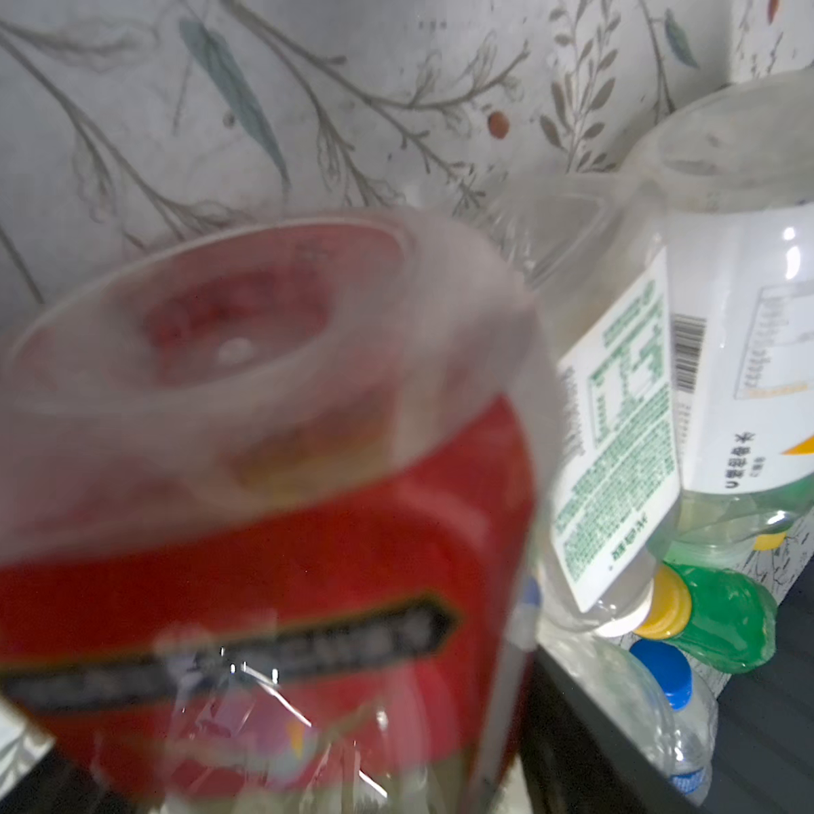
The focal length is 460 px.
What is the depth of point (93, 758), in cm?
6.5
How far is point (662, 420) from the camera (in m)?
0.130
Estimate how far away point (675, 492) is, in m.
0.150
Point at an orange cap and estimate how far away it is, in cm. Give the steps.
Position in the image: (671, 603)
Opposite edges: (657, 639), (680, 576)
Span in the image = sqrt((680 - 657)^2 + (639 - 576)^2) = 67 px
Real span ≈ 2.6 cm
Depth = focal length * real span / span in the image = 460 * 2.6 / 67 = 17.9 cm
